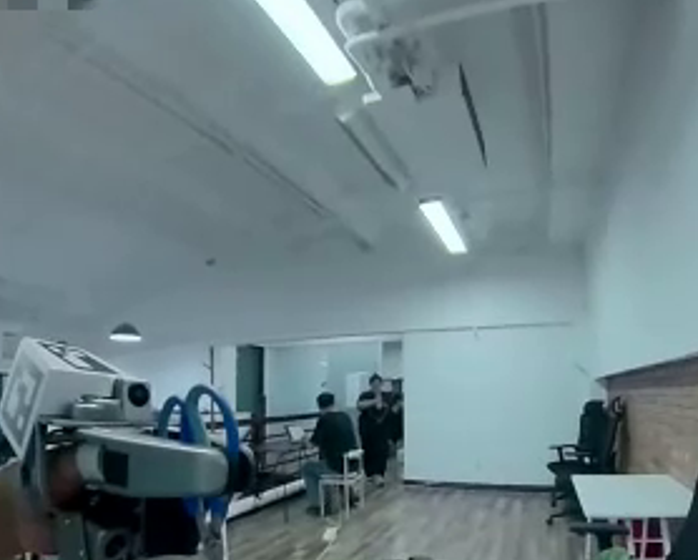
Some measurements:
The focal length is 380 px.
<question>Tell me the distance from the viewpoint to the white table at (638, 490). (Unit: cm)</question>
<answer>129.4 centimeters</answer>
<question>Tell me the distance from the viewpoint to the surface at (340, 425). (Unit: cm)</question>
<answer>355.9 centimeters</answer>
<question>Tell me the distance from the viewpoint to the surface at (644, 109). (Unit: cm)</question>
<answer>156.5 centimeters</answer>
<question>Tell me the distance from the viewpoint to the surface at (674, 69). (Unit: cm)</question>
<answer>114.6 centimeters</answer>
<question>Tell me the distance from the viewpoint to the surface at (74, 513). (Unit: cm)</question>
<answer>18.9 centimeters</answer>
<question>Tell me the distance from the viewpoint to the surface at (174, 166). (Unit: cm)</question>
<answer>331.7 centimeters</answer>
